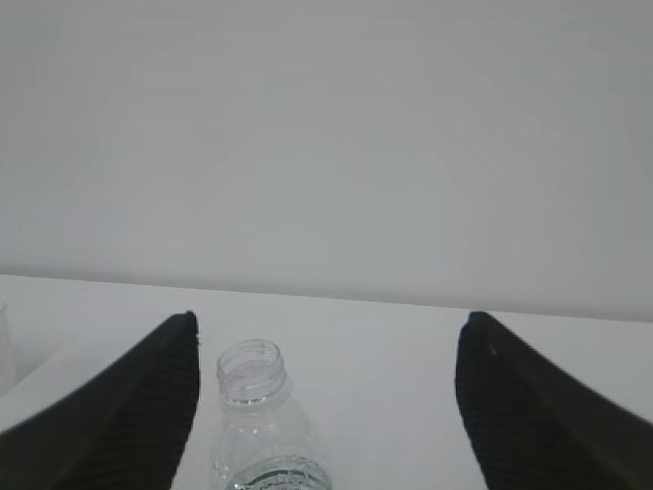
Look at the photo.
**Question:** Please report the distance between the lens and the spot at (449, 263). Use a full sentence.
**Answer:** The estimated depth of the spot at (449, 263) from the camera is 56.3 cm.

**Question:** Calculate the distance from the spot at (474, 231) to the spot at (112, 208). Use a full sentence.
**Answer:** A string stretched from the spot at (474, 231) to the spot at (112, 208) would measure 44.6 cm.

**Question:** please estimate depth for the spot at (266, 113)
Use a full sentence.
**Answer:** The spot at (266, 113) is at a depth of 53.0 cm.

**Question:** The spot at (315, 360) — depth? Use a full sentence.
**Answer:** The spot at (315, 360) is at a depth of 49.1 cm.

